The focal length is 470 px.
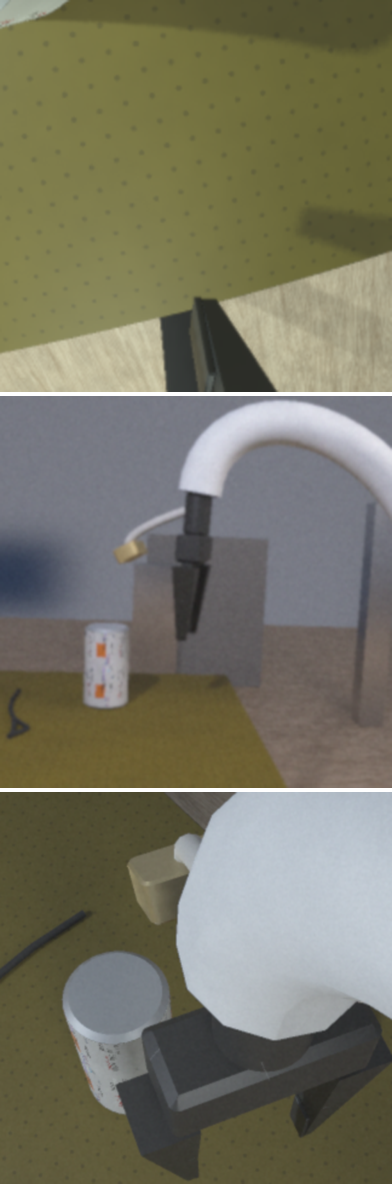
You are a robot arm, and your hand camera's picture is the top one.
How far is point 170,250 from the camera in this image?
0.844ft

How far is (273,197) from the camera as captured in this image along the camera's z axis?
25.2 cm

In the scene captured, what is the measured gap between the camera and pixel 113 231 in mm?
248

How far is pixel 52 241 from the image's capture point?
0.805ft

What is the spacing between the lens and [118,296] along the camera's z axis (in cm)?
26.6

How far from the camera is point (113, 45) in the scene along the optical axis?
0.208 metres

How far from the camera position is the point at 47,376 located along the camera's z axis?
43.46 inches

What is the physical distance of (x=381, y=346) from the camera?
3.979 ft

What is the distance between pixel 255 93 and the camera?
22.7cm
